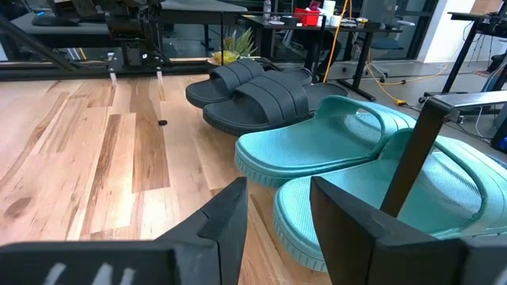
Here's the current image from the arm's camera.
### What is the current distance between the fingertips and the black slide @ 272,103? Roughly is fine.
Roughly 24 cm.

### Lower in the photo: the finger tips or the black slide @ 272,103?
The finger tips.

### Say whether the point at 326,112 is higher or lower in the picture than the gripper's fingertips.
Higher.

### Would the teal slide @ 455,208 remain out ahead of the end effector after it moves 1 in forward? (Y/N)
Y.

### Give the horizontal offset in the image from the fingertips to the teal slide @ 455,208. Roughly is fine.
15 cm right.

